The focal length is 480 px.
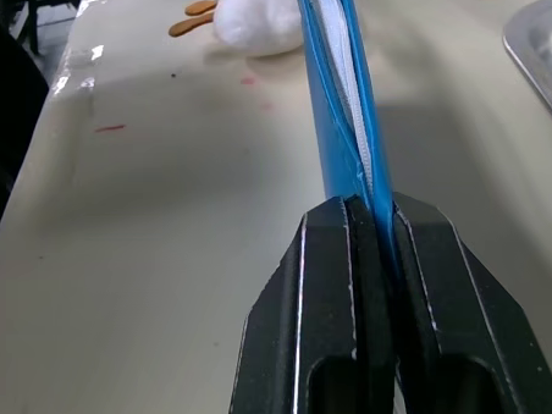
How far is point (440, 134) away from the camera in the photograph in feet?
0.704

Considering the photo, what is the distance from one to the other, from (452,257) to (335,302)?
0.020 metres

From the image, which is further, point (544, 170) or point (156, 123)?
point (156, 123)

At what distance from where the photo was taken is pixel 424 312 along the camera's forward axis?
0.063 meters

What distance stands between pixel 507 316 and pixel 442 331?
10 mm

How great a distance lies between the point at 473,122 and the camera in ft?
0.708

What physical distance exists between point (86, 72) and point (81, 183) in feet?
0.364

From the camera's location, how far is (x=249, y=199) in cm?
20.9

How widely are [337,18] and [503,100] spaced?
0.125m

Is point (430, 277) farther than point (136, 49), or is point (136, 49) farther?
point (136, 49)

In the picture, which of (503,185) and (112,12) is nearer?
(503,185)

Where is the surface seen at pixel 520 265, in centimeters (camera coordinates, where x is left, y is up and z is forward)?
(-8.6, -2.1, 16.3)

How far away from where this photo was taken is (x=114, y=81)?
0.301 meters

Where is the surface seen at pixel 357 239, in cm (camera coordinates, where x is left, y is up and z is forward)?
(-1.3, -0.5, 7.6)

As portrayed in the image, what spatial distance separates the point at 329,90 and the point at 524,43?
175 mm

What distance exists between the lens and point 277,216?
0.199 meters

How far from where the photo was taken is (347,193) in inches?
3.96

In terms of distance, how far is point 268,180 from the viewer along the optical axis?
0.214 m

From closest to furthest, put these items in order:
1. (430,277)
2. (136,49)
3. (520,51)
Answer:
1. (430,277)
2. (520,51)
3. (136,49)

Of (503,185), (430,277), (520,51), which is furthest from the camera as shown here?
(520,51)

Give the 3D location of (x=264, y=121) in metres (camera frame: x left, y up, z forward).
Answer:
(0.006, 0.044, 0.245)

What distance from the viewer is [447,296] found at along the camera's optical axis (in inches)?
2.52

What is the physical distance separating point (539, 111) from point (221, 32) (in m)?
0.174
